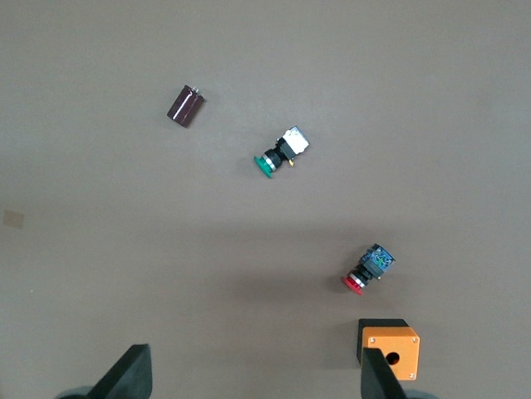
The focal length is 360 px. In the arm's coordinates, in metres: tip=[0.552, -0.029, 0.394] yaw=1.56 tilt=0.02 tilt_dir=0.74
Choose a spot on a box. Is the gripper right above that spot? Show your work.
Box: at (392, 351)
Spot straight below the gripper: (269, 229)
Gap right in the picture: about 0.180 m
Gap up in the picture: about -0.178 m
Picture right, in the arm's axes = (cos(yaw), sin(yaw)) = (cos(1.56), sin(1.56)) = (0.011, 1.000)
Picture up, in the arm's axes = (-sin(yaw), cos(yaw)) = (-1.000, 0.011)
Move = gap right * picture right + gap up * picture up = 0.180 * (0.011, 1.000) + (-0.178) * (-1.000, 0.011) = (0.180, 0.178) m
Goal = tip + move = (0.552, -0.029) + (0.180, 0.178) = (0.732, 0.149) m
Distance to move = sqrt(0.180^2 + 0.178^2) = 0.253 m
Lined up (within 0.02 m)? 0.253 >= 0.02, so no
